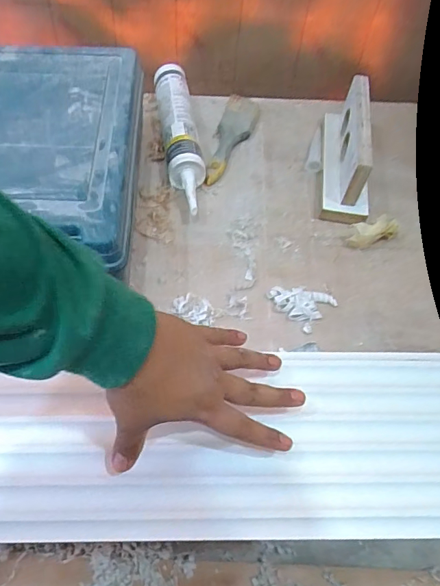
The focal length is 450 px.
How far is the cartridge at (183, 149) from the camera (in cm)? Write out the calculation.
Edges: (169, 63), (194, 217)
Actual span across the view ≈ 21.5 cm
Span in pixels = √((194 - 169)² + (217 - 63)²) = 156 px
Depth = focal length × actual span / span in pixels = 450 × 21.5 / 156 = 62.0 cm
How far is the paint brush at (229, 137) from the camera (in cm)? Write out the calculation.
Edges: (244, 97), (208, 186)
Actual span across the view ≈ 14.1 cm
Span in pixels = √((244 - 208)² + (186 - 97)²) = 96 px
Depth = focal length × actual span / span in pixels = 450 × 14.1 / 96 = 66.1 cm
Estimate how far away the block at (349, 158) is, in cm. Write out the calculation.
Edges: (355, 75), (351, 224)
Actual span across the view ≈ 19.8 cm
Span in pixels = √((355 - 351)² + (224 - 75)²) = 149 px
Depth = focal length × actual span / span in pixels = 450 × 19.8 / 149 = 59.8 cm
